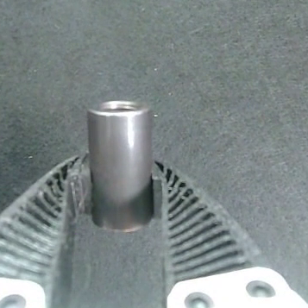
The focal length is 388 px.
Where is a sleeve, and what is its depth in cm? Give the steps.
Position in the image: (121, 140)
Edges: (90, 166), (151, 165)
Size in the image = sqrt((151 - 90)**2 + (166 - 165)**2) = 61 px
Real size ~ 1.9 cm
Distance from the camera = focal length * real size / size in the image = 388 * 1.9 / 61 = 12.1 cm
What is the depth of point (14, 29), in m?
0.189
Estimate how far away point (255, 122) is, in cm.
18.6
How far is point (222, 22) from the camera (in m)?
0.198
